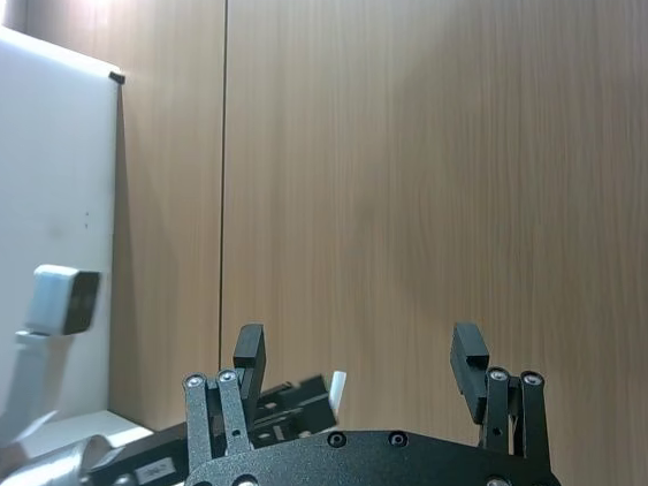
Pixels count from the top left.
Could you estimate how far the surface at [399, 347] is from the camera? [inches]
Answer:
18.4 inches
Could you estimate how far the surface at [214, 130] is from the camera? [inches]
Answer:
27.1 inches
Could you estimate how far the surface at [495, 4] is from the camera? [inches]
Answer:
16.2 inches
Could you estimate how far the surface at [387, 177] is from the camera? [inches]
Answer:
19.1 inches
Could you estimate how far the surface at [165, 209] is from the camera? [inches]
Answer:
30.6 inches
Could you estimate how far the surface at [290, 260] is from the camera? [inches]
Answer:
22.8 inches
